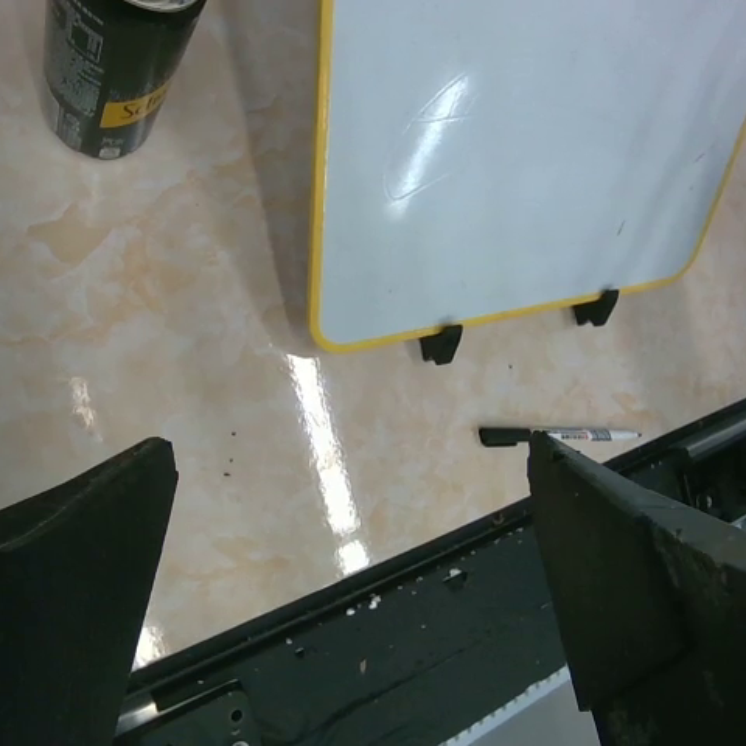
Fingertips to the dark can, what's the distance? No need to be exact.
=> Approximately 19 cm.
Can you tell how far the marker seen at (493, 435) is from the camera? No need to be exact.
=> Approximately 44 cm.
How should I move, left or right, to get my gripper in line with the marker seen at (493, 435)?
=> Right.
